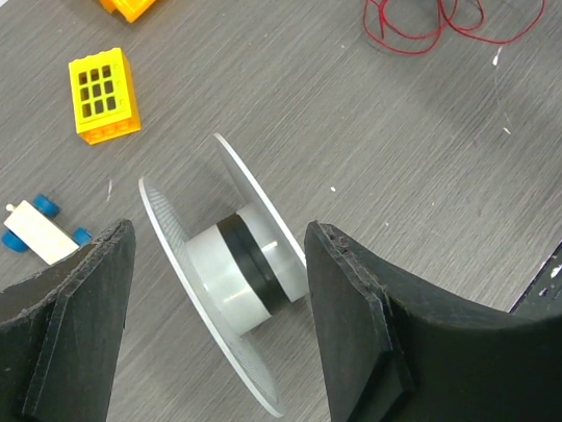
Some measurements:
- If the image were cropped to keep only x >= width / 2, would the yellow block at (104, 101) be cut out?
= yes
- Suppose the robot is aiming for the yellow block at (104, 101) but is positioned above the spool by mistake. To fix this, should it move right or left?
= left
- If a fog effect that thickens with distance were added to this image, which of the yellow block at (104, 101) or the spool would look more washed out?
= the yellow block
